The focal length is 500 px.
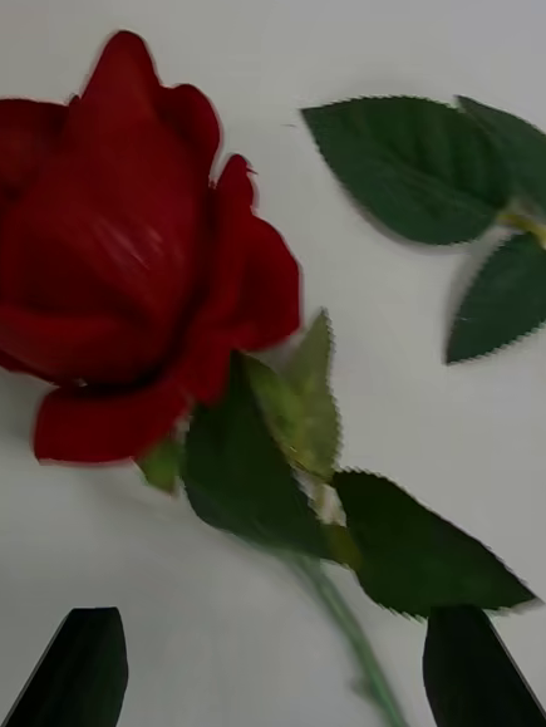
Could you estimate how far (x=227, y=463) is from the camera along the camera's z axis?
0.120 meters

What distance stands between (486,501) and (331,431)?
7.0cm

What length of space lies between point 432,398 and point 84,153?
138 mm

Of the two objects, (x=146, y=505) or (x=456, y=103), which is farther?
(x=456, y=103)

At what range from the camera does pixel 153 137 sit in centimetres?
9.0

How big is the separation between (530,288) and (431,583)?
11.6 cm

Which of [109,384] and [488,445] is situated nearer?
[109,384]

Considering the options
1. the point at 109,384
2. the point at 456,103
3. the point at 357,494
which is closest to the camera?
the point at 109,384

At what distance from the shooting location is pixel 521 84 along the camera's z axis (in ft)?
0.626

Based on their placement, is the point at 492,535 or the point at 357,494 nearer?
the point at 357,494

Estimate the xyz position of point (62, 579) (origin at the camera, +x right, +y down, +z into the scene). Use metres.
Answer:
(-0.062, 0.063, 0.140)

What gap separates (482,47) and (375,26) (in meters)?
0.044

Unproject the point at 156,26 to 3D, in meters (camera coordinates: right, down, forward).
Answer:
(-0.036, -0.103, 0.151)

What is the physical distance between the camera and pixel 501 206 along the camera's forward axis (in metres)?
0.177

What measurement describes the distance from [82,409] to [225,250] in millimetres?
43

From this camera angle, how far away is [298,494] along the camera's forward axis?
11.2 cm

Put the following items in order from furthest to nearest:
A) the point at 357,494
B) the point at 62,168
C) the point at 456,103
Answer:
the point at 456,103, the point at 357,494, the point at 62,168

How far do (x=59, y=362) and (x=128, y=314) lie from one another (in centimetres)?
1.8

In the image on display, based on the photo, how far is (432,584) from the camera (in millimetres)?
124

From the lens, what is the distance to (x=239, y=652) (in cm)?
15.5

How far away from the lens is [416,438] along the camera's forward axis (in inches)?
6.88

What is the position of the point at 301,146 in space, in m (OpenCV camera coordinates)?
(0.009, -0.072, 0.164)

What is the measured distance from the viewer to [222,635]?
0.504 ft
